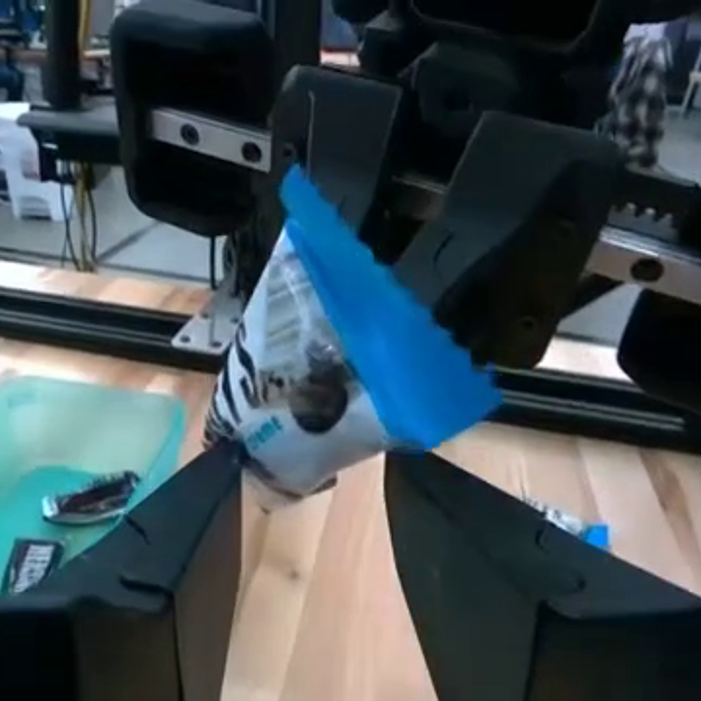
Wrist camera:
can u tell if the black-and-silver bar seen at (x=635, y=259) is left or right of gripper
Hmm, right.
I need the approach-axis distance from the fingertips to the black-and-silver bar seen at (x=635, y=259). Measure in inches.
The black-and-silver bar seen at (x=635, y=259) is 1.6 in ahead.
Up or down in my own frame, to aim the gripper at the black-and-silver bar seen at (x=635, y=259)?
For pointing at the black-and-silver bar seen at (x=635, y=259), the required vertical shift in the end effector's frame is up.
